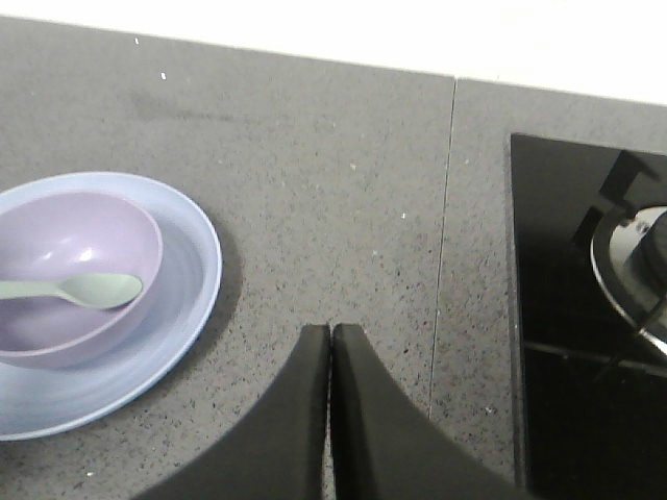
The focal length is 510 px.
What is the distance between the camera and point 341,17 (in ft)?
1.985

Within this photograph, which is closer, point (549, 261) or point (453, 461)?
point (453, 461)

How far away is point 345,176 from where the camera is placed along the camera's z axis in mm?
499

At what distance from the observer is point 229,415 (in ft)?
1.091

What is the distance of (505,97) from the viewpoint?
1.972 feet

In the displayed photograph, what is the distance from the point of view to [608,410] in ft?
1.111

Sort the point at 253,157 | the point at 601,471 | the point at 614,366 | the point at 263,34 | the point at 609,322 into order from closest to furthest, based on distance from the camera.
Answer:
1. the point at 601,471
2. the point at 614,366
3. the point at 609,322
4. the point at 253,157
5. the point at 263,34

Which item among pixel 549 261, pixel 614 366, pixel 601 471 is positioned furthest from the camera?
pixel 549 261

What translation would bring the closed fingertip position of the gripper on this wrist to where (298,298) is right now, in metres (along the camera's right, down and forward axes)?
(-0.028, 0.022, 0.277)

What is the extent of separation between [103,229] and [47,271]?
50 mm

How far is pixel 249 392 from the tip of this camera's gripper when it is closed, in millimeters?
243

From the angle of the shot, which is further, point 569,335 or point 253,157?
point 253,157

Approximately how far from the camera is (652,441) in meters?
0.326

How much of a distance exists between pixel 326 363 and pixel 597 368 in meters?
0.326

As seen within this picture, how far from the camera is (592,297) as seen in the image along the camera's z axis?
1.318 ft

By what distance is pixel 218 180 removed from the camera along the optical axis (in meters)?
0.489

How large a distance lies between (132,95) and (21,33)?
226mm

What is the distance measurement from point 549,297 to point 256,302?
0.224 meters

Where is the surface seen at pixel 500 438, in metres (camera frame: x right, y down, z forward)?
(0.104, 0.130, 0.328)

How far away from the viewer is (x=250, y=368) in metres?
0.356

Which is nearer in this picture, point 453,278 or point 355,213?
point 453,278

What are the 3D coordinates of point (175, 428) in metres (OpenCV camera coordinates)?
(-0.099, 0.124, 0.326)

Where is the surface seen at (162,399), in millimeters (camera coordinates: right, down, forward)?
(-112, 110, 338)

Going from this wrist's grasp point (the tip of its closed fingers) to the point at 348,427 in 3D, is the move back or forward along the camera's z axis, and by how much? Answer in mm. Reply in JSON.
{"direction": "back", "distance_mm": 39}

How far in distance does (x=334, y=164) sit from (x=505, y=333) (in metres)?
0.230

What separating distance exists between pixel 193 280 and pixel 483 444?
0.757ft

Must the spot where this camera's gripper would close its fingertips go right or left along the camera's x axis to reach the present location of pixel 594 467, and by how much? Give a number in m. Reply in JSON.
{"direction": "right", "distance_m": 0.155}
